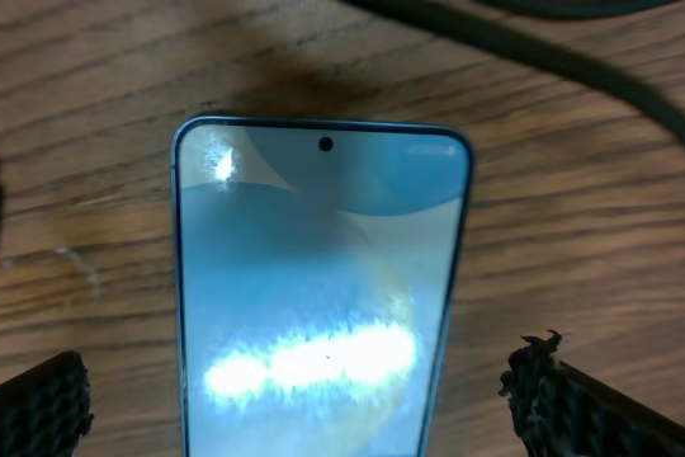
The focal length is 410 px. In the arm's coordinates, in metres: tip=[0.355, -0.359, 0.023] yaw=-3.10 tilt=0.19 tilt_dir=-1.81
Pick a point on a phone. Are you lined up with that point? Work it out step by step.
Phone: at (319, 292)
Going straight down, the gripper lands at: (280, 328)
Error right in the picture ≈ 0.010 m
Error up in the picture ≈ 0.012 m
Picture right, in the arm's axes = (cos(yaw), sin(yaw)) = (cos(-3.10), sin(-3.10)) = (-0.999, -0.042)
Picture up, in the arm's axes = (-sin(yaw), cos(yaw)) = (0.042, -0.999)
Move = error right * picture right + error up * picture up = 0.010 * (-0.999, -0.042) + 0.012 * (0.042, -0.999) = (-0.009, -0.012) m
Goal = tip + move = (0.355, -0.359) + (-0.009, -0.012) = (0.346, -0.371) m
Distance to move = sqrt((-0.009)^2 + (-0.012)^2) = 0.015 m
Lined up (within 0.02 m)? 0.015 < 0.02, so yes
